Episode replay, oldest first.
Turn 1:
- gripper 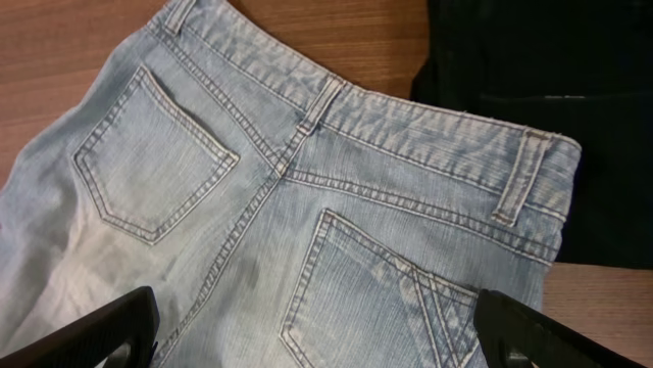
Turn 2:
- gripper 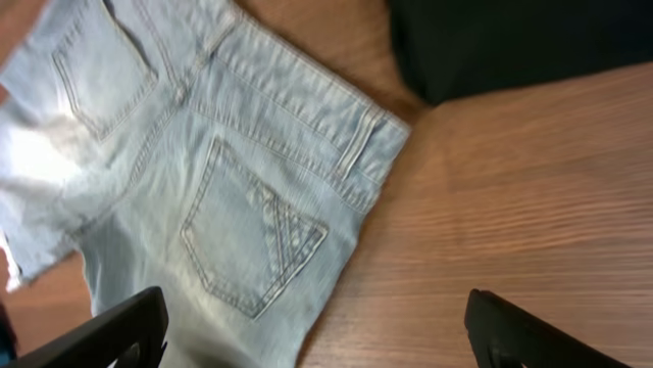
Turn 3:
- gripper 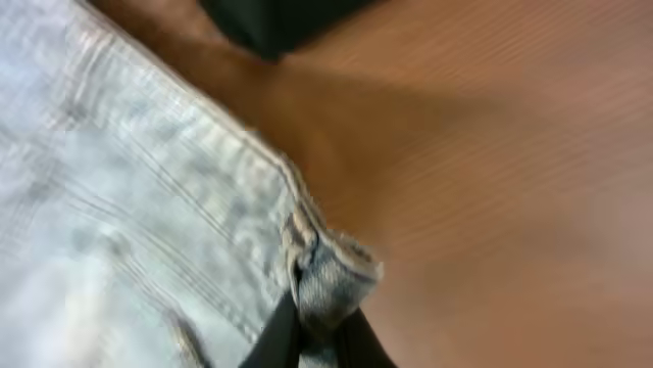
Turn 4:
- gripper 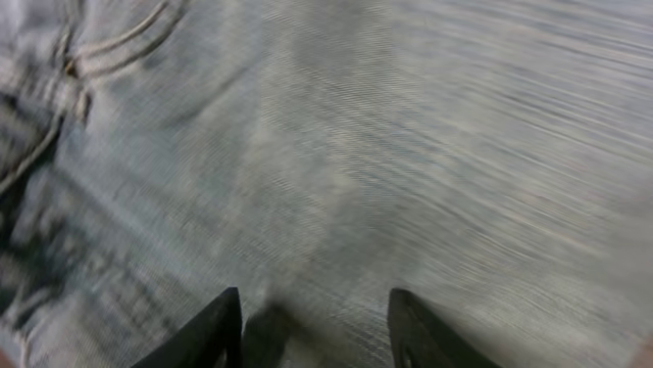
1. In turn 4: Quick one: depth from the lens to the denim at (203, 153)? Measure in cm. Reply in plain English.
13.1 centimetres.
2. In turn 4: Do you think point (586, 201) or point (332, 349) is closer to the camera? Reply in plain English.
The nearer one is point (586, 201).
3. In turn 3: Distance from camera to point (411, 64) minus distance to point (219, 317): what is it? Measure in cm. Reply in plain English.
Estimated -3.7 centimetres.
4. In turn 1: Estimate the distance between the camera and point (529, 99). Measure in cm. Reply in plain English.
I'd estimate 21.9 centimetres.
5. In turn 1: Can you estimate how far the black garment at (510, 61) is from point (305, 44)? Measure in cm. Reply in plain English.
Roughly 15.8 centimetres in a straight line.
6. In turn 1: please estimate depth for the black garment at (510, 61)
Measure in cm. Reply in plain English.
That's 21.8 centimetres.
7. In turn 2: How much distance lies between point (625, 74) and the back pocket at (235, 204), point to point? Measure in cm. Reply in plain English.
Roughly 28.5 centimetres in a straight line.
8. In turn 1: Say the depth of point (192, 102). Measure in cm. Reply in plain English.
Looks like 29.1 centimetres.
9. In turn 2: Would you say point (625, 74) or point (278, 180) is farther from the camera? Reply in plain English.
Point (278, 180), it's more distant.
